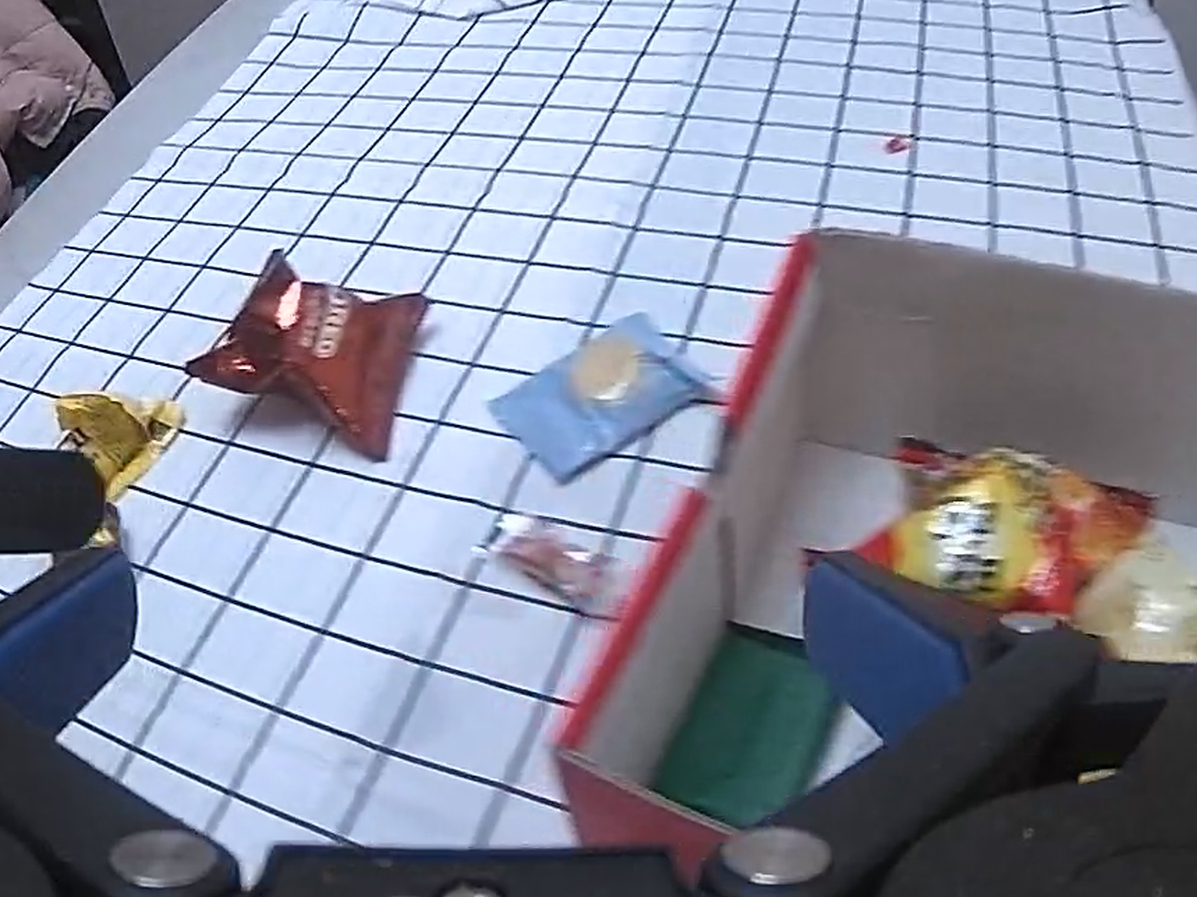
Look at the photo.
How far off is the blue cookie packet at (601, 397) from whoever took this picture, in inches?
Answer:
17.6 inches
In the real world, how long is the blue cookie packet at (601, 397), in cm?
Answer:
7.9 centimeters
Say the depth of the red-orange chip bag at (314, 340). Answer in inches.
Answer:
18.1 inches
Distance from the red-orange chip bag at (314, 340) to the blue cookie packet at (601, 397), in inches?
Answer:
5.1 inches
